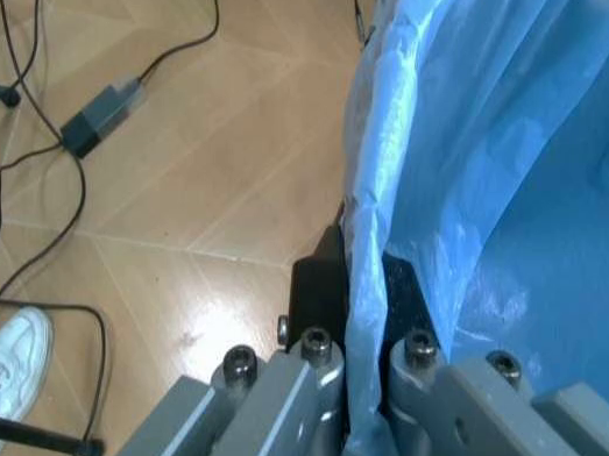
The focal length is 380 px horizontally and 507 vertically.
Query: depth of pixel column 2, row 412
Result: Approximately 0.627 metres
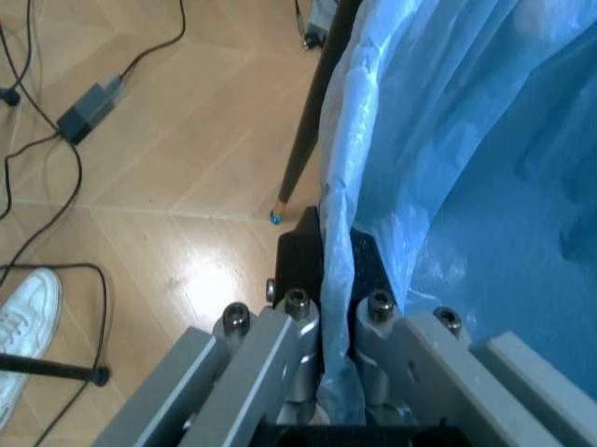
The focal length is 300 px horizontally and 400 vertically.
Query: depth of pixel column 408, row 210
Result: Approximately 0.220 metres
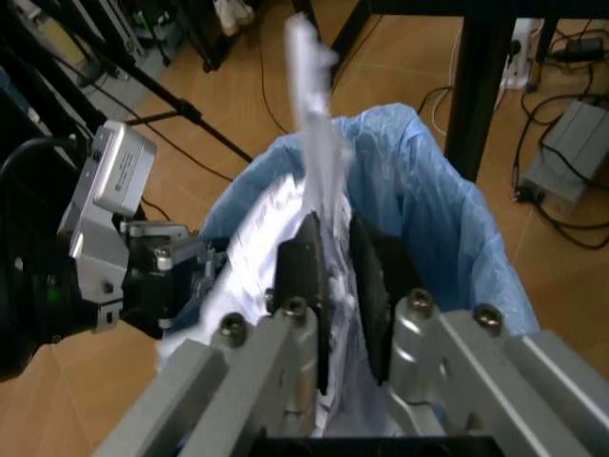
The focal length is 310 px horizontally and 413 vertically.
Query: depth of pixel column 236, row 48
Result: Approximately 1.948 metres
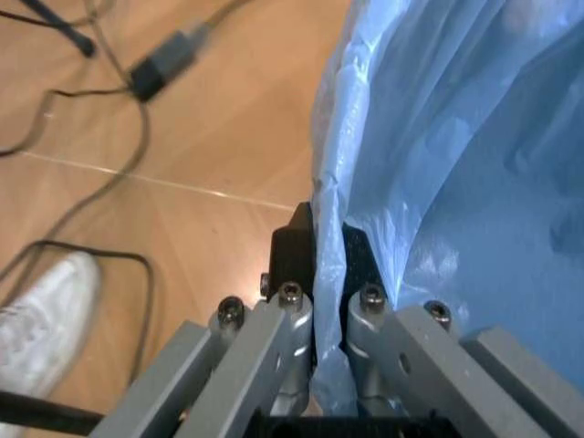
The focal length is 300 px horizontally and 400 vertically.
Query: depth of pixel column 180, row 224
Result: Approximately 0.506 metres
